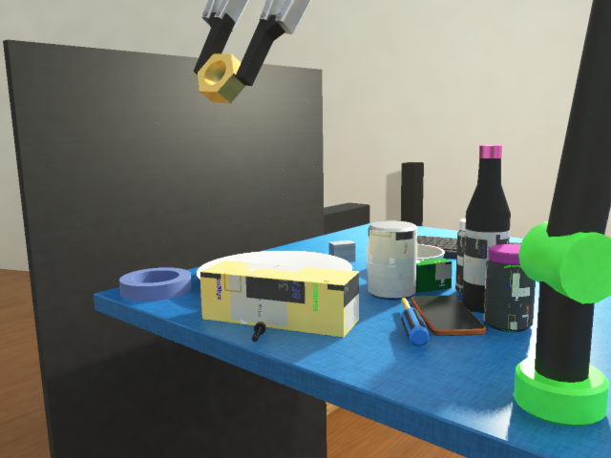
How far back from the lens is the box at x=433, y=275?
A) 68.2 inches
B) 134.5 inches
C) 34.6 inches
C) 34.6 inches
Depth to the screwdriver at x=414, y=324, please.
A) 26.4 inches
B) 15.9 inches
A) 26.4 inches
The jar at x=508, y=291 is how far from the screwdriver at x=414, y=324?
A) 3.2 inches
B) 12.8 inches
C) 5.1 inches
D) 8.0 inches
C) 5.1 inches
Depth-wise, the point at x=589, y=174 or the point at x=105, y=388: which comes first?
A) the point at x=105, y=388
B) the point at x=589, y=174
B) the point at x=589, y=174
